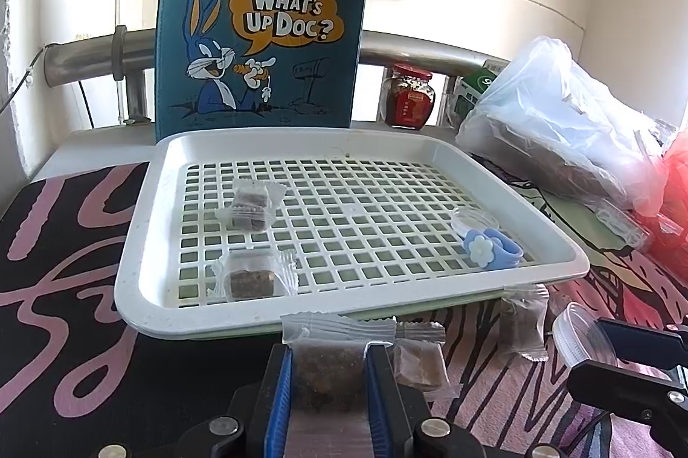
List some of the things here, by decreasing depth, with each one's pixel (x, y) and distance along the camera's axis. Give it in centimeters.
- glass jar: [407, 101], 52.6 cm
- white plastic bag: [546, 122], 43.0 cm
- white plastic basket tray: [365, 213], 28.9 cm
- blue flower hair clip: [490, 249], 23.7 cm

